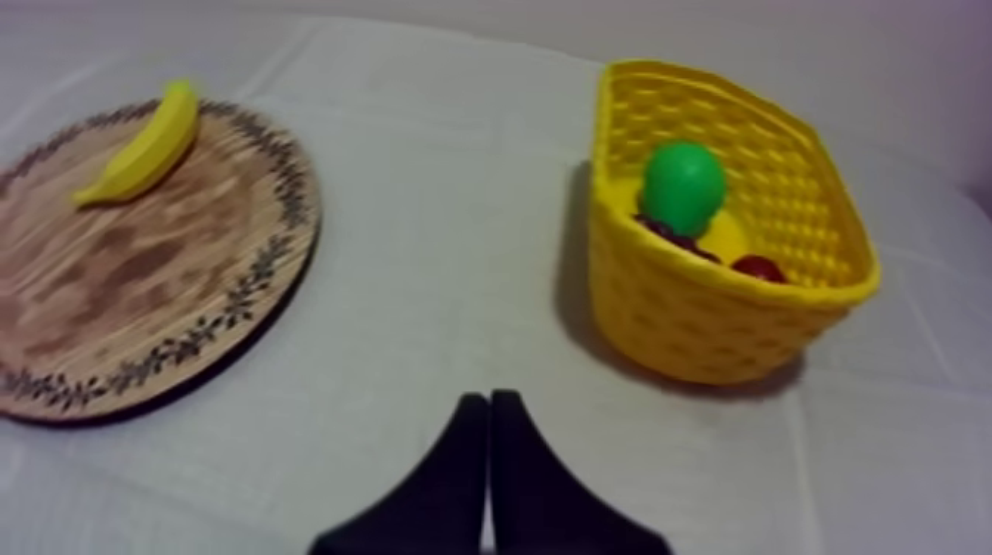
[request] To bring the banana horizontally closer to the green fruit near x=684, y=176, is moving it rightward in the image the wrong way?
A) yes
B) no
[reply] B) no
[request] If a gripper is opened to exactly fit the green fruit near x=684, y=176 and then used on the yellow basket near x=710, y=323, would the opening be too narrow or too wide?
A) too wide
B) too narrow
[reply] B) too narrow
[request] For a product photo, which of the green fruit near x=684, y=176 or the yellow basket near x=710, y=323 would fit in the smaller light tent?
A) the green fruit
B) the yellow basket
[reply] A) the green fruit
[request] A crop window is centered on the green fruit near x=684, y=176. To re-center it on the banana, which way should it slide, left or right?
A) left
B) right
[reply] A) left
